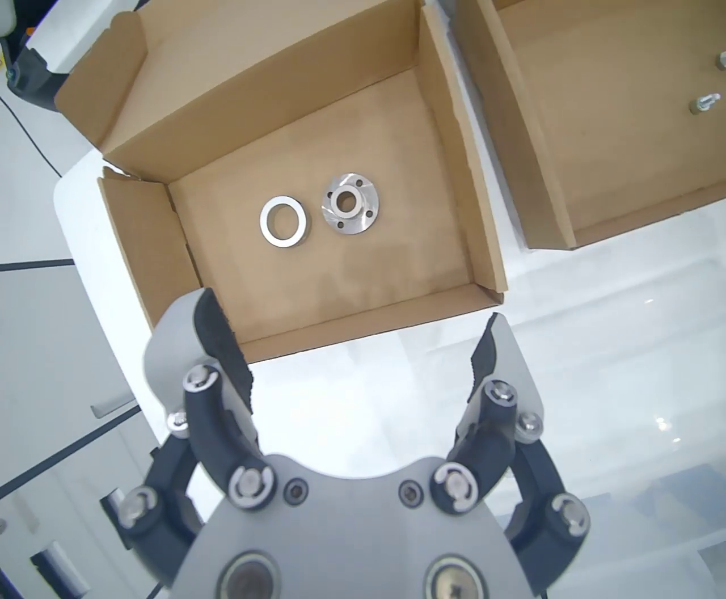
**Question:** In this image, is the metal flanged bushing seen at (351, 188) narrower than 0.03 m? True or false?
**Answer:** False.

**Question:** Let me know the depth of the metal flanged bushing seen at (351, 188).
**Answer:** ~240 mm.

